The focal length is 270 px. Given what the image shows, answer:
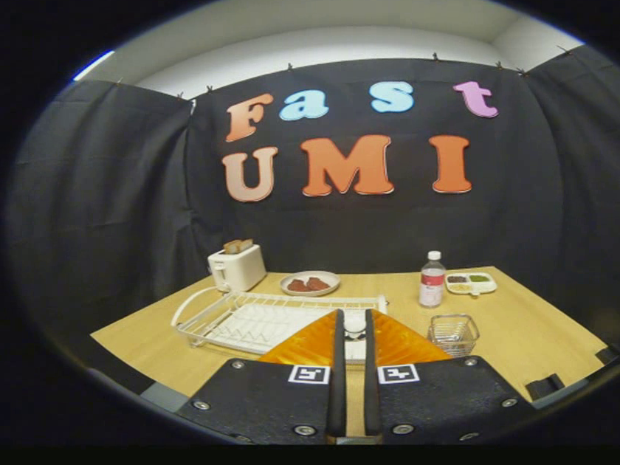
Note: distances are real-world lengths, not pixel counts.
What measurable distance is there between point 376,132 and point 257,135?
40.3 cm

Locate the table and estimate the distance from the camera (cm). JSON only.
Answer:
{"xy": [533, 330], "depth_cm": 33.9}

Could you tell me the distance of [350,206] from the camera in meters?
0.803

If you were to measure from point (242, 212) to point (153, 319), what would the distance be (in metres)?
0.480

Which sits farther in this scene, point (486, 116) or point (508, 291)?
point (486, 116)

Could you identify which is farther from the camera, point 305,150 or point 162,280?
point 162,280

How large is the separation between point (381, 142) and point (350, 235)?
308 mm

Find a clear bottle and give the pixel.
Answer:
(432, 280)

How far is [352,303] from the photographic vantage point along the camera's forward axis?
1.880 ft

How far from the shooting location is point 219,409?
5.9 centimetres

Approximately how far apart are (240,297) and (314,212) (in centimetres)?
34.2

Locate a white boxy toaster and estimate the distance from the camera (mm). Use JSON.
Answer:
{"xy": [237, 266], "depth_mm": 693}

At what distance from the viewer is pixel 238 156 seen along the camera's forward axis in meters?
0.907

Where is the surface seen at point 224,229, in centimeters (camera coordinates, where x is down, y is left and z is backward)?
(-1.7, 31.2, -94.9)

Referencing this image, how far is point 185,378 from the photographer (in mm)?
334

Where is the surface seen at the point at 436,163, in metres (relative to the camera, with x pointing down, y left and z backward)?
(-0.219, -0.367, -0.714)

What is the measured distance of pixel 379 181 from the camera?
2.520 ft

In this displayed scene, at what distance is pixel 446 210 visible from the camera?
71.8 centimetres

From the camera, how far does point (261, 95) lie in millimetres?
867

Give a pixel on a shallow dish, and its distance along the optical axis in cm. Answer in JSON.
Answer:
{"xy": [310, 283], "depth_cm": 75.2}

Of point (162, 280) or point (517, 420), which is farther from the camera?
point (162, 280)
